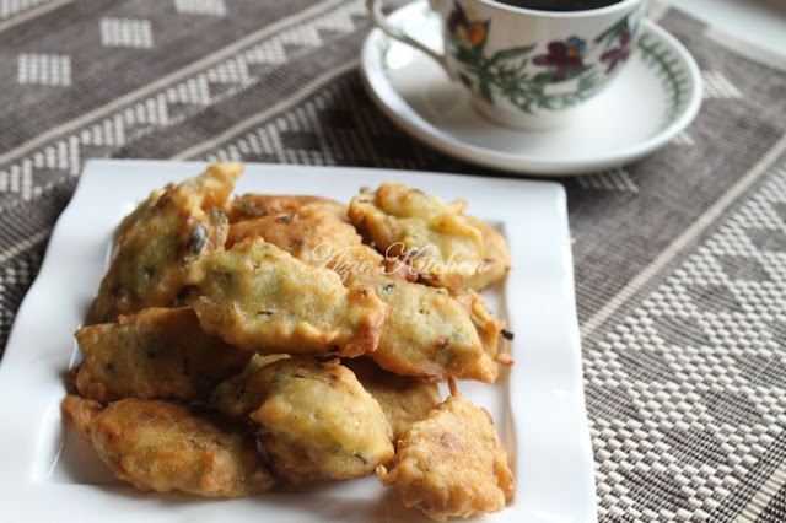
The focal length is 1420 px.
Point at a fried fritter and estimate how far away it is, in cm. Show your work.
Location: (171, 447)
Edges: (63, 408), (272, 479)
Apparent size = sqrt((272 - 63)^2 + (479 - 408)^2) = 221 px
Actual size ≈ 7.2 cm
Distance = focal length * actual size / apparent size = 1420 * 7.2 / 221 = 46.3 cm
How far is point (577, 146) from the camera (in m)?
0.648
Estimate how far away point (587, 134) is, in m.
0.656
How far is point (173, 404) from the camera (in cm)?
48.2
